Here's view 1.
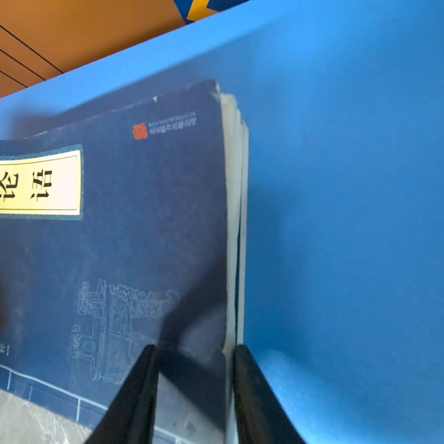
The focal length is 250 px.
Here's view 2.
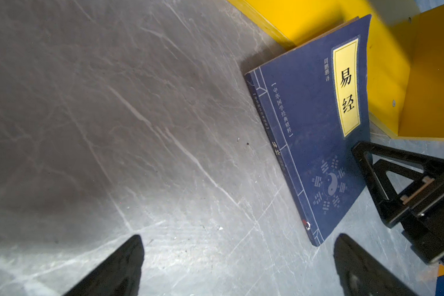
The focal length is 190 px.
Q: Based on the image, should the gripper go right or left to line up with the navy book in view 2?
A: Right
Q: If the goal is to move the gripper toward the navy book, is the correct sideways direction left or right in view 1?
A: Left
